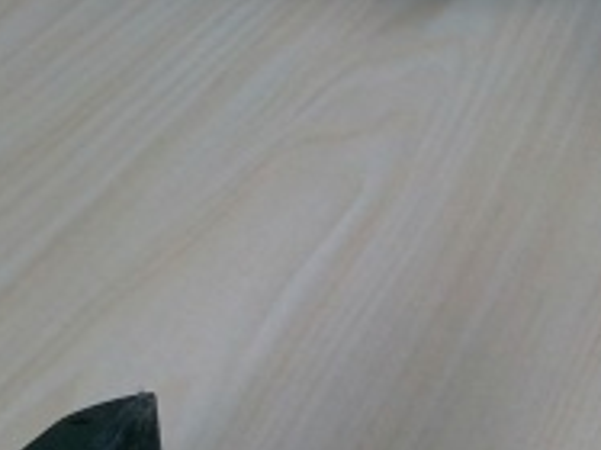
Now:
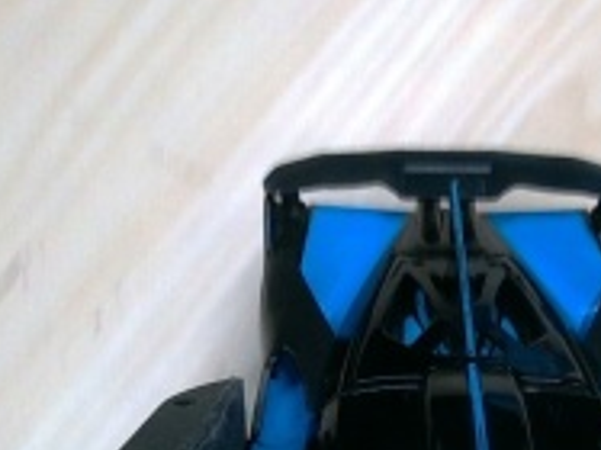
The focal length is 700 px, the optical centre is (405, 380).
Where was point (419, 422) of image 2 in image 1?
moved
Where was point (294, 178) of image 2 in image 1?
moved
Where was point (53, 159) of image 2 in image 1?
out of view
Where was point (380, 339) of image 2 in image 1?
moved
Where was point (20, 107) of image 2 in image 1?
out of view
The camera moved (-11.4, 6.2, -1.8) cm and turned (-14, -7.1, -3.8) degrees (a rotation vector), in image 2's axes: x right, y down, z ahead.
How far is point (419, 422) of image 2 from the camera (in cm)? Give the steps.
Match in image 1: it moved, so can't triangulate
Estimated depth ≈ 8.2 cm
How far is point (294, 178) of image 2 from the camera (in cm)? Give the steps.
Match in image 1: it moved, so can't triangulate
Estimated depth ≈ 10.8 cm
